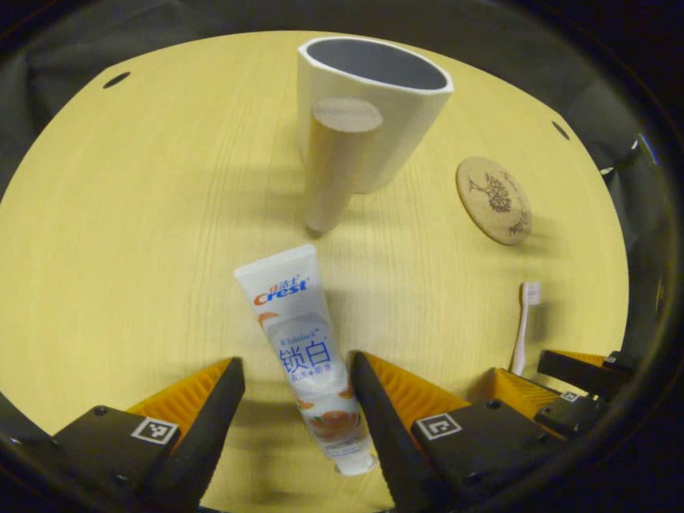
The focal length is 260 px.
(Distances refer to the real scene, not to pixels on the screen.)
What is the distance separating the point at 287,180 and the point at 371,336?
0.126m

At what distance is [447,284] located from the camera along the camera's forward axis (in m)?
0.164

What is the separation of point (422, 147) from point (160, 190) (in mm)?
215

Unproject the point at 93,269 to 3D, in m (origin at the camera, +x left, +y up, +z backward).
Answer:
(0.172, -0.011, -0.114)

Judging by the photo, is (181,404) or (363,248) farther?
(363,248)

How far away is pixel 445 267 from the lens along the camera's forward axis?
0.167m

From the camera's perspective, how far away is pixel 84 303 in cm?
10.5

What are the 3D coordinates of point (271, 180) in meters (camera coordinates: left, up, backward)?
(0.046, 0.059, -0.160)

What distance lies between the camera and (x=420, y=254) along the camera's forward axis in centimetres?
16.6

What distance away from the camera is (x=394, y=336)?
0.148 m

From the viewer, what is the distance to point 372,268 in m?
0.158

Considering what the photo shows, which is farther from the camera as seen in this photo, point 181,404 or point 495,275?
point 495,275

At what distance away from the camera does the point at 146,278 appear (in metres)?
0.125

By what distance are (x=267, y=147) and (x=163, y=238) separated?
106 mm

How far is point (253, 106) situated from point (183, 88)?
0.100m

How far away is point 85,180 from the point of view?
0.409 feet

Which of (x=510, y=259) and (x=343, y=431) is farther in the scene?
(x=510, y=259)

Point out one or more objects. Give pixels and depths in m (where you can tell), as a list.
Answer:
- desktop [127, 226]: 0.129 m
- toothpaste [306, 354]
